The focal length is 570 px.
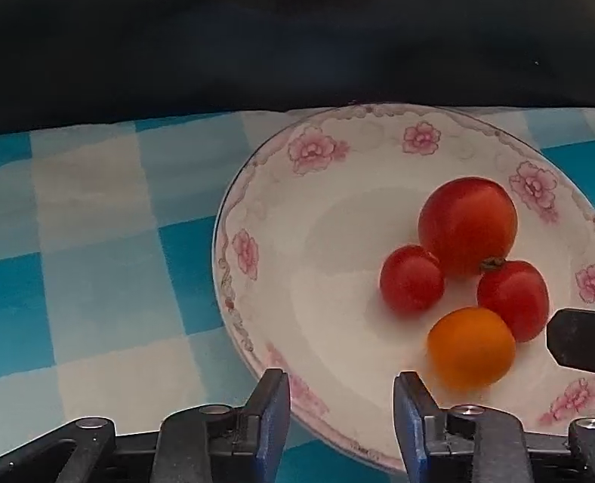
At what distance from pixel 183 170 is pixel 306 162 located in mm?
61

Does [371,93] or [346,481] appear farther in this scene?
[371,93]

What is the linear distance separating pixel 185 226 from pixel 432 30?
15.6 centimetres

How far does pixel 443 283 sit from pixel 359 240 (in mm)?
45

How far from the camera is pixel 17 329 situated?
0.211 m

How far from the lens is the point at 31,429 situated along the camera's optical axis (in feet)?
0.618

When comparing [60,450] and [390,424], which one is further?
[390,424]

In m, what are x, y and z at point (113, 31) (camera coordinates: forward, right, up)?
(0.234, -0.085, 0.095)

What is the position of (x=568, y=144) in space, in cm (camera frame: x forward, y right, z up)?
(31.9, 16.8, 6.2)

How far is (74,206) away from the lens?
0.250m

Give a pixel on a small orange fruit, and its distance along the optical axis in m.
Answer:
(471, 346), 0.197 m

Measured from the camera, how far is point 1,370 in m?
0.199

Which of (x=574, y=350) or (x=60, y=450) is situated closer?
(x=60, y=450)

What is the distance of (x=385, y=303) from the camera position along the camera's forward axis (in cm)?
23.4

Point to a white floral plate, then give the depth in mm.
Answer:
[242, 265], 216 mm

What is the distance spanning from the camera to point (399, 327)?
229mm

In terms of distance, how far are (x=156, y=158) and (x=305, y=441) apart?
153 mm

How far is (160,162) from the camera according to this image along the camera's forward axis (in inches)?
10.63

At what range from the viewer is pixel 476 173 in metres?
0.273
